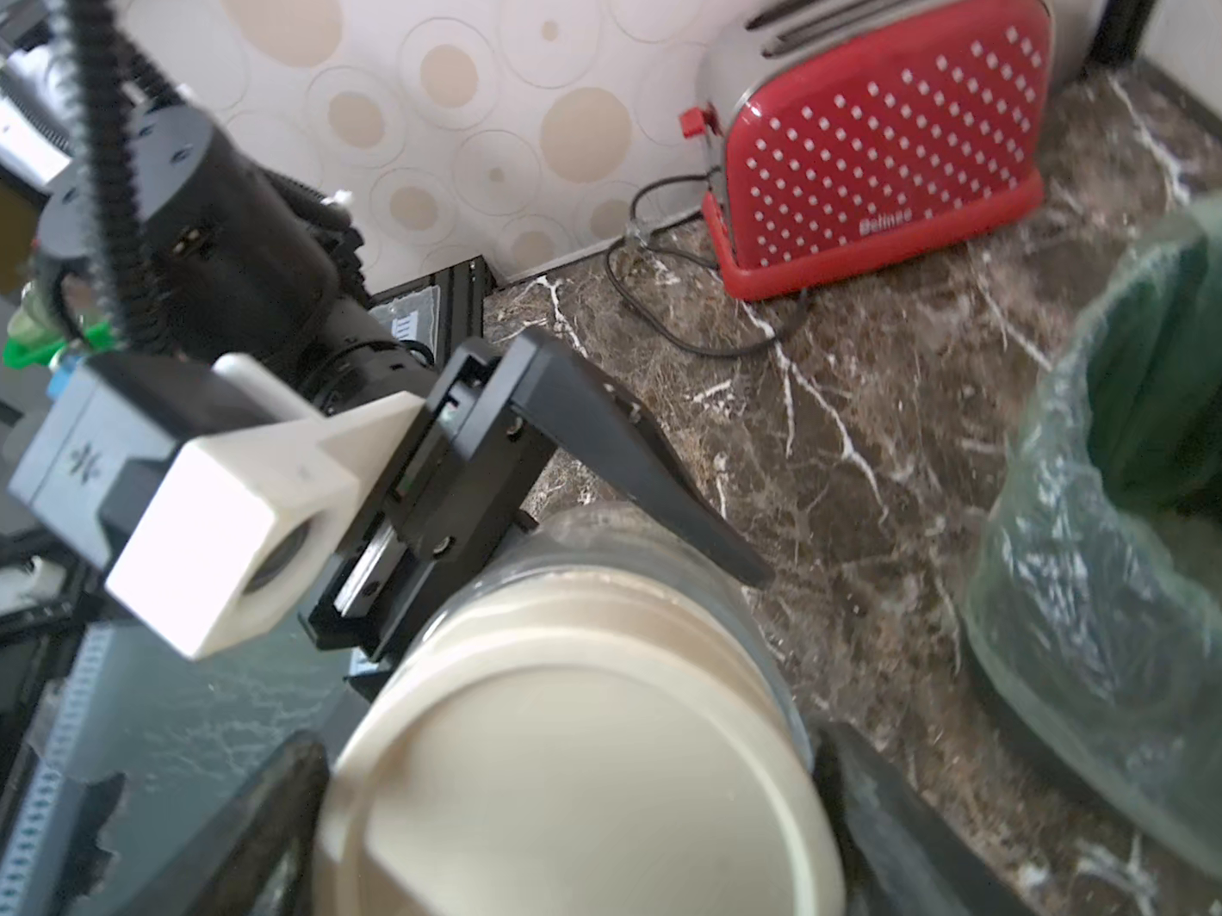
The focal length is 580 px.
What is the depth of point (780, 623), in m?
0.428
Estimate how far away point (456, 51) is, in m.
0.576
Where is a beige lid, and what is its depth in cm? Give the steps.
Location: (568, 792)
Endpoints: (338, 759), (797, 759)
Apparent size = 797 - 338 = 459 px
Real size ≈ 6.7 cm
Distance from the camera = focal length × real size / apparent size = 580 × 6.7 / 459 = 8.5 cm
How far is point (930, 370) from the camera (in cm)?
48.5
